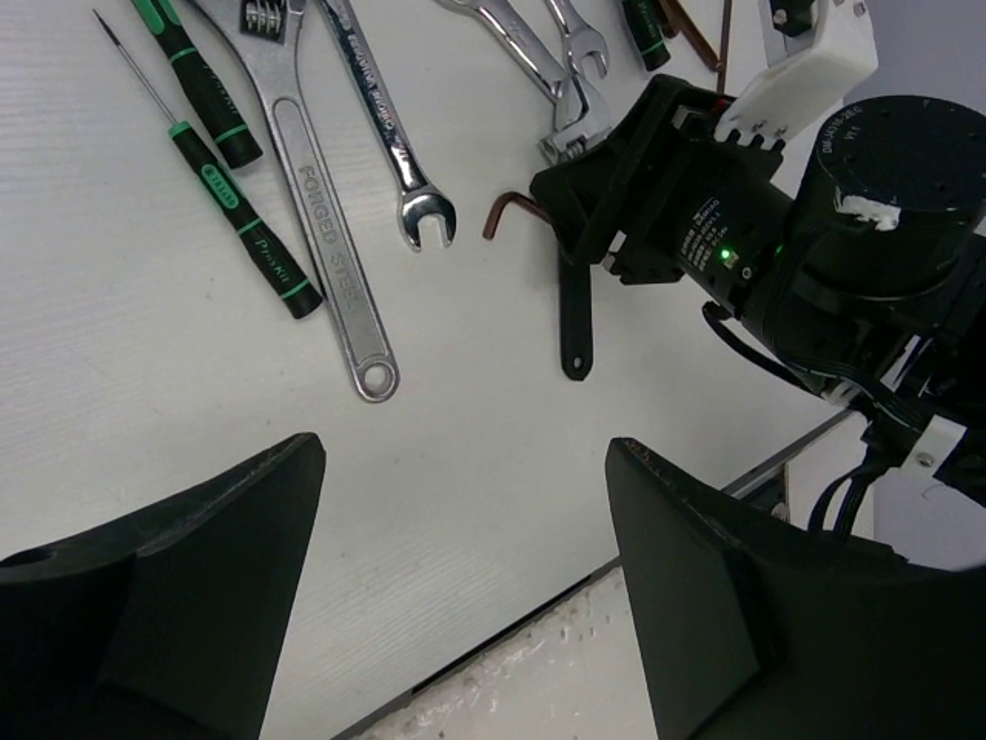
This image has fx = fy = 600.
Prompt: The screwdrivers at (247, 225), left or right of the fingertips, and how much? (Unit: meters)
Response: 0.104 meters left or so.

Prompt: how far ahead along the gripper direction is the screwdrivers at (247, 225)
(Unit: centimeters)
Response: Roughly 14.5 centimeters.

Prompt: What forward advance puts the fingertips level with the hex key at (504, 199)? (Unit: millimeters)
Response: The hex key at (504, 199): 229 millimeters.

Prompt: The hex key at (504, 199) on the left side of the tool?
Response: no

